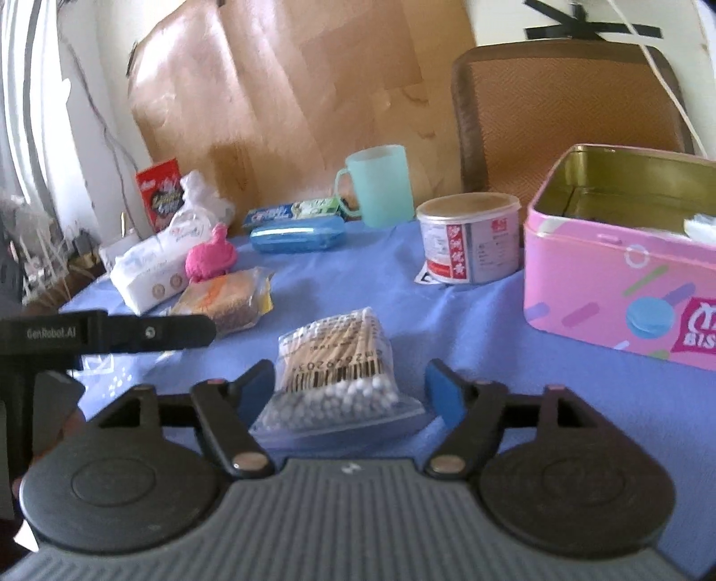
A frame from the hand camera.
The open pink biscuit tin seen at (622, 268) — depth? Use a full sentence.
Relative to the camera, the open pink biscuit tin seen at (622, 268) sits at a depth of 11.8 cm.

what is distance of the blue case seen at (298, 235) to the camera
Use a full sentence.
The camera is separated from the blue case seen at (298, 235) by 40.2 cm.

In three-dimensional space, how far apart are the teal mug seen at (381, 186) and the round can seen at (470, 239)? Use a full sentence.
The direct distance between the teal mug seen at (381, 186) and the round can seen at (470, 239) works out to 22.0 cm.

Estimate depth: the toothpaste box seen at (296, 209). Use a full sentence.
The camera's distance to the toothpaste box seen at (296, 209) comes out to 53.8 cm.

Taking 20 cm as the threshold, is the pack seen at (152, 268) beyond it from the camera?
Yes.

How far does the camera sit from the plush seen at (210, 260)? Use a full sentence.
The plush seen at (210, 260) has a depth from the camera of 35.3 cm.

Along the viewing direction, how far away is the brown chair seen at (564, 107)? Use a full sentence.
Judging by eye, the brown chair seen at (564, 107) is 31.5 cm from the camera.

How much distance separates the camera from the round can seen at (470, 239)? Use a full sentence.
The camera's distance to the round can seen at (470, 239) comes out to 22.4 cm.

